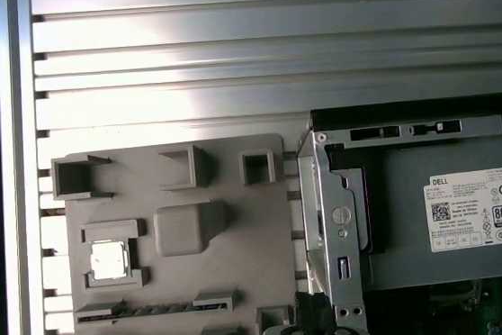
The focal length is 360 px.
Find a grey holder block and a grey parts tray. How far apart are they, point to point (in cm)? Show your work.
Grey holder block: pixel (73, 177), depth ~ 33.0 cm
Grey parts tray: pixel (178, 227), depth ~ 21.0 cm
Difference in the image plane ~ 13.9 cm
Depth difference = 33.0 - 21.0 = 12.0 cm
Distance = sqrt(difference in the image plane**2 + depth difference**2) = sqrt(13.9**2 + 12.0**2) = 18.4 cm
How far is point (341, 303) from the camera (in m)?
0.182
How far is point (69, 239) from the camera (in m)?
0.347
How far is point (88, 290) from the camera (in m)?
0.334
